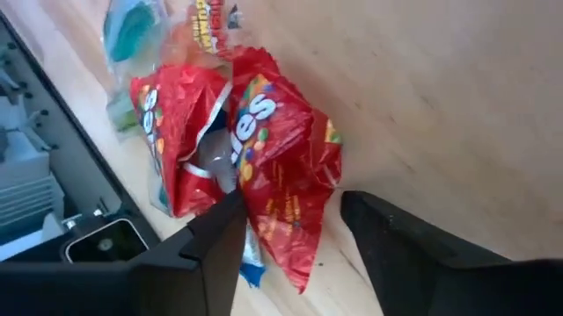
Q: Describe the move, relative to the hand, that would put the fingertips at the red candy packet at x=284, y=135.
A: 0.9 centimetres to the left; 3.1 centimetres up; 1.3 centimetres back
